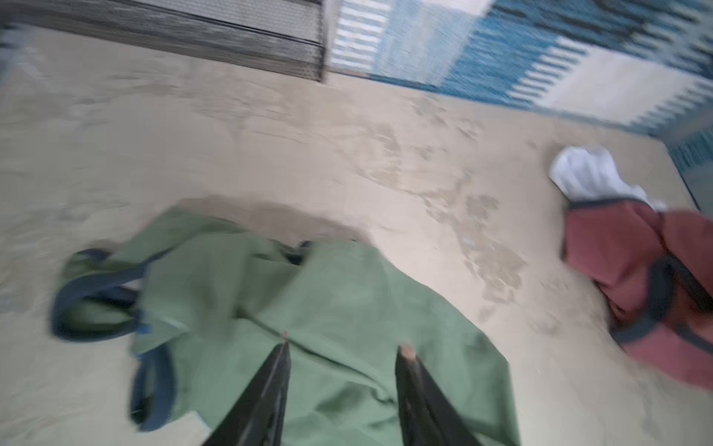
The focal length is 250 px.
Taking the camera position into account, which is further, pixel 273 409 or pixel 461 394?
pixel 461 394

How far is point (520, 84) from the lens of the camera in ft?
1.49

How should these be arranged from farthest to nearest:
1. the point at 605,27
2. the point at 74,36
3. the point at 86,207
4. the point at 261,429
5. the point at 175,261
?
the point at 605,27
the point at 74,36
the point at 86,207
the point at 175,261
the point at 261,429

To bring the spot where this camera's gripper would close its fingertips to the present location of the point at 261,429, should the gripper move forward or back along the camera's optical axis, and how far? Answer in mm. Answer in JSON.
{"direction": "back", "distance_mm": 29}

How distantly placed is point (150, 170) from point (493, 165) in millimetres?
475

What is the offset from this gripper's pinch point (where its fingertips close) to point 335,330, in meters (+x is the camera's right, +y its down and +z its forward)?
(-0.005, 0.029, 0.092)

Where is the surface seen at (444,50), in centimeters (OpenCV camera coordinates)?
(16.1, -24.3, 39.3)

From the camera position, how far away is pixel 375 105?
1.281 ft

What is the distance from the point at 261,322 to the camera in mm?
173

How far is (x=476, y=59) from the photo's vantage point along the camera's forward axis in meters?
0.41

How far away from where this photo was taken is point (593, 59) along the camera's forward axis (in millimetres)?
414

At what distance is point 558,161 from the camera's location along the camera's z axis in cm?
40.5

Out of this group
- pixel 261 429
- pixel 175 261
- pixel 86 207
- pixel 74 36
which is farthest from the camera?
pixel 74 36

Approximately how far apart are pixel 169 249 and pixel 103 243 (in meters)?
0.10

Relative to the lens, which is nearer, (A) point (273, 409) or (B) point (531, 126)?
(A) point (273, 409)

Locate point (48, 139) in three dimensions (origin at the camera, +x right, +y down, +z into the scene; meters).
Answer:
(-0.318, -0.077, 0.269)

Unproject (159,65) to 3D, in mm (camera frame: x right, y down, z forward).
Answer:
(-242, -186, 330)

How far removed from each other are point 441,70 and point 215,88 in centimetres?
35.6

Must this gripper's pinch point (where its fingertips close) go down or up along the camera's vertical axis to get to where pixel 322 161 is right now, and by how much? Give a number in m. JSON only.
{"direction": "up", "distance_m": 0.118}

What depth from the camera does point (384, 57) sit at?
1.308 feet

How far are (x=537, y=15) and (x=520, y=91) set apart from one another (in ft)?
0.44

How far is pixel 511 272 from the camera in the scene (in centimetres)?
34.1

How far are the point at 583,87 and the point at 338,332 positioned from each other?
1.996ft

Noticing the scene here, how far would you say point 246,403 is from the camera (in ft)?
0.22

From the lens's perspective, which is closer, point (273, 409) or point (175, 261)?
point (273, 409)

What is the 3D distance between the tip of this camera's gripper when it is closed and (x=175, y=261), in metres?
0.16

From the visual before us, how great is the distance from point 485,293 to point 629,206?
22.8 cm
